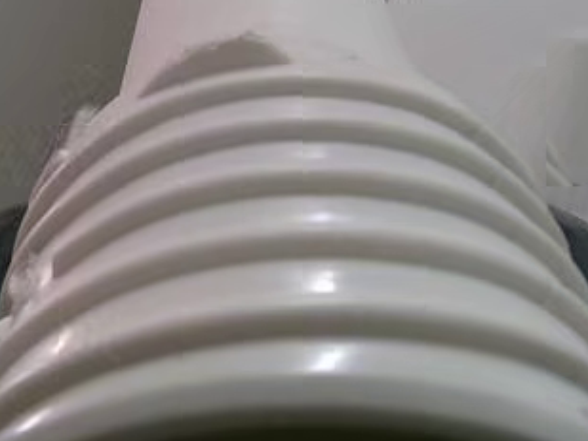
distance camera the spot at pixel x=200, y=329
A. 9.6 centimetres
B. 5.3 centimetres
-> B
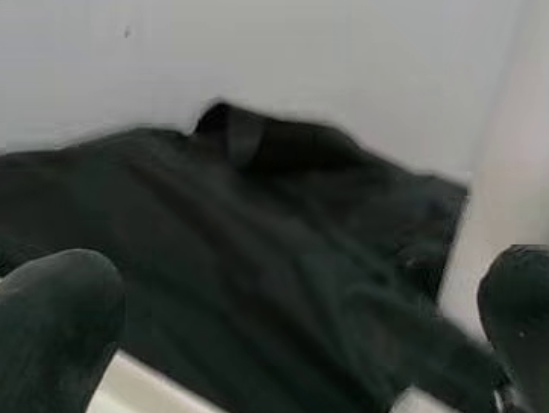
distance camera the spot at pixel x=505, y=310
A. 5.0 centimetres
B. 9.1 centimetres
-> B
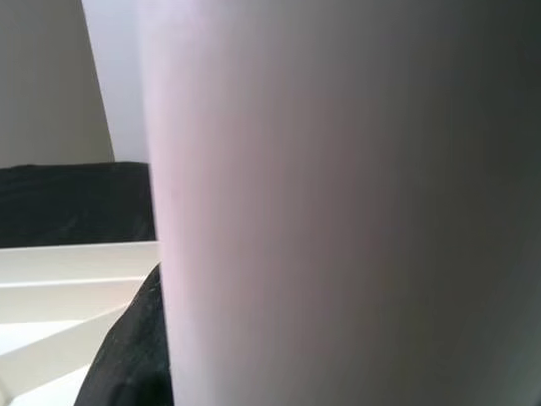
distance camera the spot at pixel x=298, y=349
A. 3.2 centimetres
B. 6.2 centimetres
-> B
